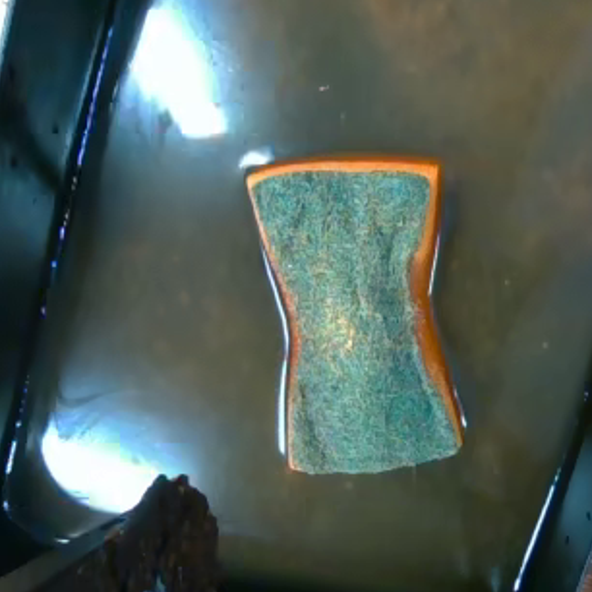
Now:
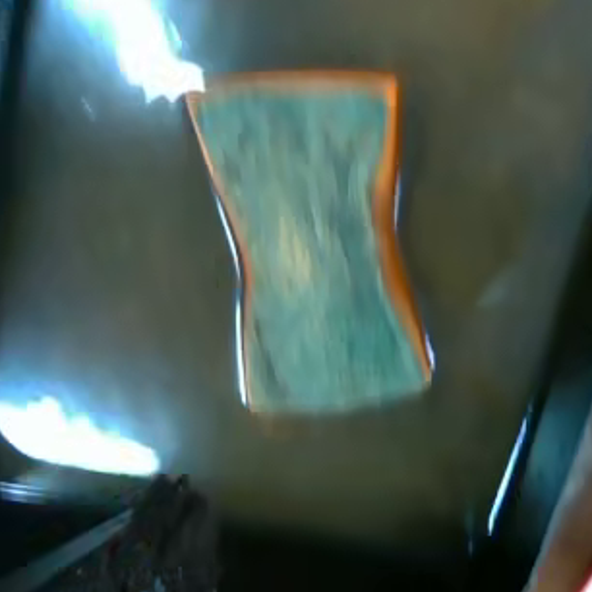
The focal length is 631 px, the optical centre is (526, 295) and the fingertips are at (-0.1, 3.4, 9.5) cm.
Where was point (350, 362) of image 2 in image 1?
[387, 428]
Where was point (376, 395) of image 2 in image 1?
[410, 460]
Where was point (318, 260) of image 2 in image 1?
[360, 329]
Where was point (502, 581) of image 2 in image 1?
out of view
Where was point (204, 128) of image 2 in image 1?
[261, 208]
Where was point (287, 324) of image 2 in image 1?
[329, 389]
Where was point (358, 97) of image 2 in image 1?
[403, 180]
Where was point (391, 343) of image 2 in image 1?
[426, 410]
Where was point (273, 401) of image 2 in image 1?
[313, 462]
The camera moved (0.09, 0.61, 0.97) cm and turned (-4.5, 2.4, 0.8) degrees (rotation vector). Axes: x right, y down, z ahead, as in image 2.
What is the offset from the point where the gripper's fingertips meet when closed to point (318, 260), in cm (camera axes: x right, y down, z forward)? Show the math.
In image 1: (360, 329)
Lens distortion: small
Without the rotation = (360, 329) rotated by (4.5, -2.4, -0.8) degrees = (332, 282)
Disparity in y = 282 - 260 = 22 px
Pixels from centre = 282 - 295 = -13 px
Depth = (focal length * move down - pixels from centre * move ahead) / disparity = (631 * 0.61 - (-13) * 0.97) / 22 = (384.91 - (-12.61)) / 22 = 397.52 / 22 = 18.1 cm
Right of the camera = (x - centre x) * depth / focal length = (318 - 526) * 18.1 / 631 = -6.0 cm
Down from the camera = (y - centre y) * depth / focal length = (260 - 295) * 18.1 / 631 = -1.0 cm
Offset = (right, down, depth) - fingertips = (-6.0, -1.0, 18.1) - (-0.1, 3.4, 9.5) = (-5.9, -4.4, 8.6) cm
Would closing now pinch that exact spot? no
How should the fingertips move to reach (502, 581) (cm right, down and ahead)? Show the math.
In image 1: out of view, so can't triangulate
Depth: about 21.7 cm
Right of the camera = (x - centre x) * depth / focal length = (502 - 526) * 21.7 / 631 = -0.8 cm
Down from the camera = (y - centre y) * depth / focal length = (581 - 295) * 21.7 / 631 = 9.8 cm
Offset = (right, down, depth) - fingertips = (-0.8, 9.8, 21.7) - (-0.1, 3.4, 9.5) = (-0.7, 6.4, 12.2) cm
Would closing now pinch that exact spot? no
